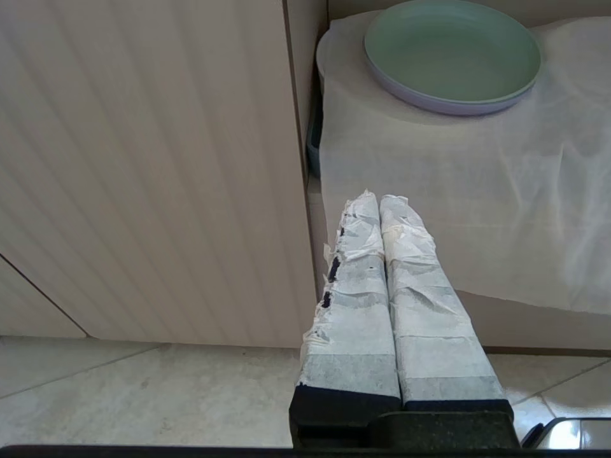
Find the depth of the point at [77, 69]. Around 320 millimeters
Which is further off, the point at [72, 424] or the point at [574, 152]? The point at [72, 424]
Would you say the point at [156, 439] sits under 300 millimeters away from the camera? No
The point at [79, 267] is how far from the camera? Around 539 millimeters
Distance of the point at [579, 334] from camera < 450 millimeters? No
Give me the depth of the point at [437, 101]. Around 383 millimeters
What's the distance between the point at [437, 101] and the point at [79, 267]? Around 466 millimeters
